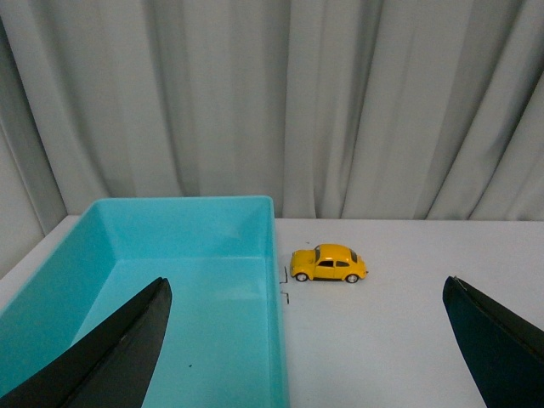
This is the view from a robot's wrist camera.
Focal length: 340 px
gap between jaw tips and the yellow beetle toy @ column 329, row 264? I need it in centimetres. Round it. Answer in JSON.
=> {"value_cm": 36}
